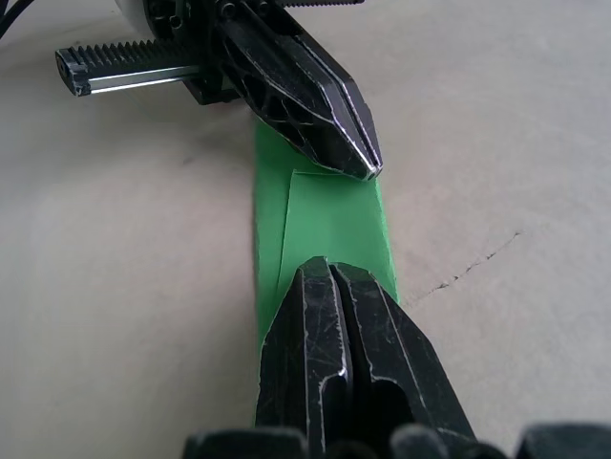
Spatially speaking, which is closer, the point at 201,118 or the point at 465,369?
the point at 465,369

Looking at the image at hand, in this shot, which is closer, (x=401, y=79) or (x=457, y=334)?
(x=457, y=334)

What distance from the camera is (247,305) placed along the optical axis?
0.347ft

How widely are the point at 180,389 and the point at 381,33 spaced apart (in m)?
0.172

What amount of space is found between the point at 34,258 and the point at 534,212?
0.538 ft

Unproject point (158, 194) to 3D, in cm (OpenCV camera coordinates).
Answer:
(-5.4, -1.2, 13.6)

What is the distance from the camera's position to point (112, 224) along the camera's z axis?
0.431 ft

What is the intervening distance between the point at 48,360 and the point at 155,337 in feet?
0.105

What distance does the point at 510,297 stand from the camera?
0.320 feet

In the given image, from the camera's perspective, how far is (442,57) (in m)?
0.163

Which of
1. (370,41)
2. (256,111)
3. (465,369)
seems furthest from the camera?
(370,41)

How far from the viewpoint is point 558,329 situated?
91mm

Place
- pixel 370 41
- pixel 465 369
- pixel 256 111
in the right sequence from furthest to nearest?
pixel 370 41 → pixel 256 111 → pixel 465 369

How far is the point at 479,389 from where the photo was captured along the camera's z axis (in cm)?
8.6

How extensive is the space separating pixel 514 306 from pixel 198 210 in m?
0.101

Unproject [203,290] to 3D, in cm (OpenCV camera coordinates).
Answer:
(-3.0, 1.9, 11.1)

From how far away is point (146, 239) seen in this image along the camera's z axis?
0.413 ft

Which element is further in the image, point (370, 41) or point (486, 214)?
point (370, 41)

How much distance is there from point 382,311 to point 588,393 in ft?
0.181

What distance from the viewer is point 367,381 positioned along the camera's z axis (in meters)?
0.058

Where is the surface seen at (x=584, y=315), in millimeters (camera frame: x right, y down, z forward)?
(70, 22, 92)

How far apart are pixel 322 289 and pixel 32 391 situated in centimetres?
8.8

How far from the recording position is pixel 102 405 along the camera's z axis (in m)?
0.096
